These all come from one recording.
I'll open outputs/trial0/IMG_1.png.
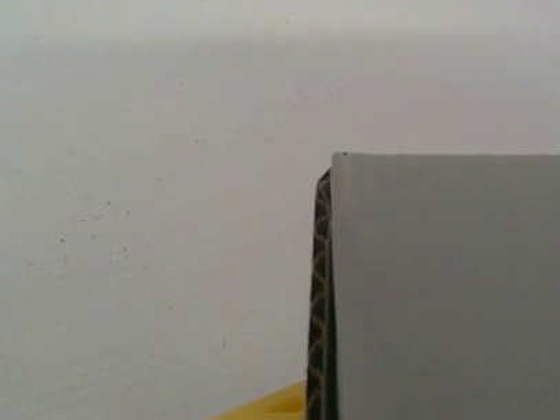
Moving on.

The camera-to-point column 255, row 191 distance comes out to 20.2 centimeters.
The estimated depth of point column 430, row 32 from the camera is 25.9 centimeters.
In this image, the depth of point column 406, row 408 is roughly 7.1 centimeters.
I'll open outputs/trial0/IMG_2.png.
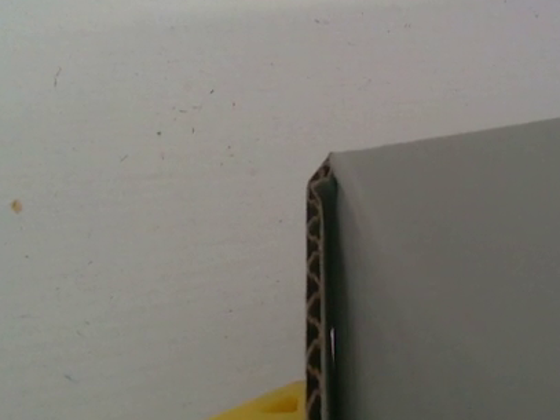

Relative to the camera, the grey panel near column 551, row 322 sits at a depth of 8.2 centimeters.
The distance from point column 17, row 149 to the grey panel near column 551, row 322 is 13.0 centimeters.
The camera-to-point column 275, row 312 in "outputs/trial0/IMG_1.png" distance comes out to 18.6 centimeters.
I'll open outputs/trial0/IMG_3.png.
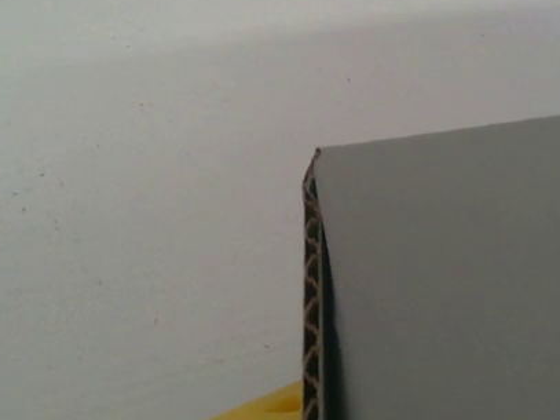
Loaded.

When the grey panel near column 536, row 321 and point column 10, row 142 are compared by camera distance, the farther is point column 10, row 142.
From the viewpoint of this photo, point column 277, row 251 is 17.5 centimeters away.
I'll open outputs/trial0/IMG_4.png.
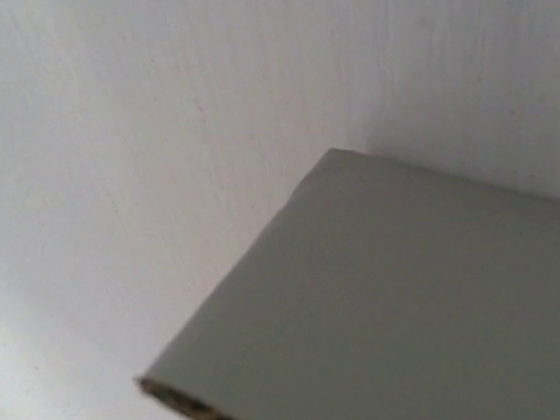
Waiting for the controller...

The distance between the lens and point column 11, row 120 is 11.6 centimeters.
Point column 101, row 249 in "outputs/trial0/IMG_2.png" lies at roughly 13.9 centimeters from the camera.
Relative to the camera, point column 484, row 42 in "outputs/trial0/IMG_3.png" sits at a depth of 21.0 centimeters.
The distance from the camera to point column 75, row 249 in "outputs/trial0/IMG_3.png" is 17.1 centimeters.
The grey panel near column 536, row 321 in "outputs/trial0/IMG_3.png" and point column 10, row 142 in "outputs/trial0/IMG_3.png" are 16.8 centimeters apart.
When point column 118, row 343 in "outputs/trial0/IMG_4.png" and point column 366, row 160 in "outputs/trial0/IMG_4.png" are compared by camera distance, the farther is point column 118, row 343 in "outputs/trial0/IMG_4.png".
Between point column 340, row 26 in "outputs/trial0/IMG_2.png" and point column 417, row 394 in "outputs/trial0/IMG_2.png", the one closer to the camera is point column 417, row 394 in "outputs/trial0/IMG_2.png".
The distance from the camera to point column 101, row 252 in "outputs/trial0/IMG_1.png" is 17.9 centimeters.
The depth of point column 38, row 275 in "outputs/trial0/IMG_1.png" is 17.2 centimeters.
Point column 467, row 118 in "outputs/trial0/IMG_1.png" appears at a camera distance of 24.4 centimeters.
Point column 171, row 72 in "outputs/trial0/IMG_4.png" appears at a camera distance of 8.0 centimeters.
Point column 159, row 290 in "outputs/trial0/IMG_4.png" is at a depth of 12.3 centimeters.
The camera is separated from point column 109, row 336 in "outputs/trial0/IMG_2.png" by 13.4 centimeters.
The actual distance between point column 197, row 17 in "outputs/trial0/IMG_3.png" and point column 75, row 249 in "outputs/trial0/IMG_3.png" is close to 9.6 centimeters.
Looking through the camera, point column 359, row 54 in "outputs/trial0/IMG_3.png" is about 20.4 centimeters away.
